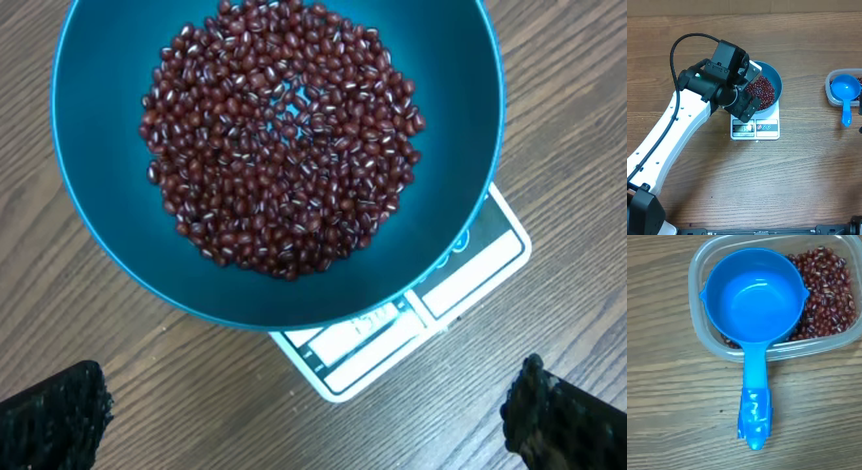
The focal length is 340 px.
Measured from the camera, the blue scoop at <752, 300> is 13.4 inches away.
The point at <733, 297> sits 13.4 inches from the camera.
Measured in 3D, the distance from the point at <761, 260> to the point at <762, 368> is 4.1 inches.
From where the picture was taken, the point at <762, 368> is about 11.1 inches away.
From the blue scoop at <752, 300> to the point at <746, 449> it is 5.9 inches.
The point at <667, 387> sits 14.7 inches from the camera.
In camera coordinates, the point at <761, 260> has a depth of 12.6 inches.
